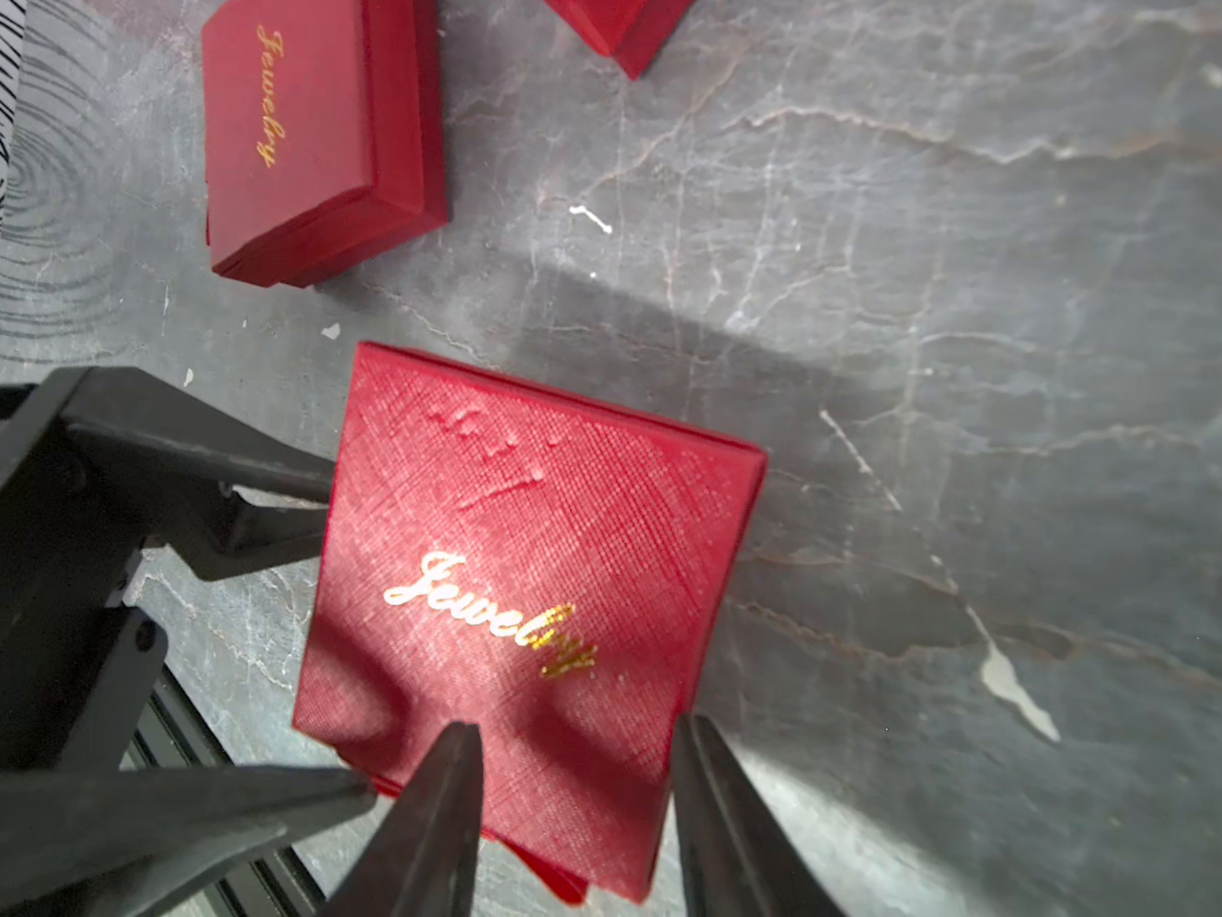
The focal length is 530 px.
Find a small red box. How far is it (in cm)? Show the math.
Location: (539, 518)
Edges: (320, 578), (697, 681)
Size in the image = sqrt((697 - 320)^2 + (681 - 578)^2) = 391 px
Real size: about 8.1 cm
Distance from the camera = focal length * real size / size in the image = 530 * 8.1 / 391 = 11.0 cm
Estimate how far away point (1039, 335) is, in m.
0.096
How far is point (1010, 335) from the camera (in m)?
0.098
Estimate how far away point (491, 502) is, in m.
0.103
